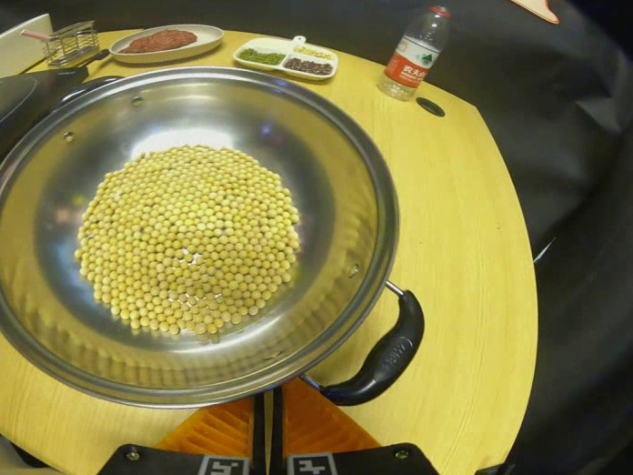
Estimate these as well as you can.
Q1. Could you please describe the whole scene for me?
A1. A large metal pan holding many small, round, yellowish beans sits on a light wooden table with a rounded edge. Behind it are a plate of reddish food, a white divided dish with small portions in it, a wire basket and a plastic bottle. The tips of an orange gripper are visible at the bottom, and dark material surrounds the table.

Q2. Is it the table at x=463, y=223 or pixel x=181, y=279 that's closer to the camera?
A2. Pixel x=181, y=279

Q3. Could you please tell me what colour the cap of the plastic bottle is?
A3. The bottle's cap is red.

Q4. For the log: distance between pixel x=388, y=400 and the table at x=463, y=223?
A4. 213 mm

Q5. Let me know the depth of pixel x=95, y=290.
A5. 134 mm

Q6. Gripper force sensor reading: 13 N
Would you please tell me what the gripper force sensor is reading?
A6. The gripper force sensor is reading 13 N.

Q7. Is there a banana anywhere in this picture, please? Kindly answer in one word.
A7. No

